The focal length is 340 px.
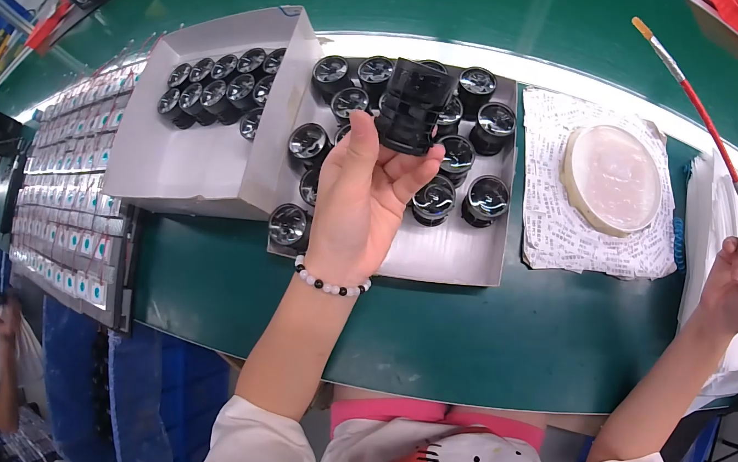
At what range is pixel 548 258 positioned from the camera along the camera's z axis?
28.5 cm

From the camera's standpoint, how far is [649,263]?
26.8 cm

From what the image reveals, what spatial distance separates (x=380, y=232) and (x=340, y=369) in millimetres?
154

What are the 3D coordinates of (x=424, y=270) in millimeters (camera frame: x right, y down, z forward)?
(49, 35, 296)

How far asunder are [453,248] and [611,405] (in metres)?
0.245

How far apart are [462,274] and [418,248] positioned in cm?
4.7

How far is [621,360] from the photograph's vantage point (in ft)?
0.853

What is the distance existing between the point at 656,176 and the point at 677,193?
52 mm

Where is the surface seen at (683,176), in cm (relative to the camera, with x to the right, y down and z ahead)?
(37.9, -8.5, 27.7)

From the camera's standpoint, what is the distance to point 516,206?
0.997 feet

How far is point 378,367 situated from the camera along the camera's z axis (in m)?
0.296

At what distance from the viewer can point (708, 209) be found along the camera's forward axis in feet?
0.732

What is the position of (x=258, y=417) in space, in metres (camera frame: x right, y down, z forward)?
(-0.100, 0.154, 0.246)

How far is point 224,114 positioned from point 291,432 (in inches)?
13.20

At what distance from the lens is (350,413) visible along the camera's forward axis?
471mm

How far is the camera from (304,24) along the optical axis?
283 mm

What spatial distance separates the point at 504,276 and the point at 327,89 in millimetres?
249

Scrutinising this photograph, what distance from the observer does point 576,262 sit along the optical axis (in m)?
0.282
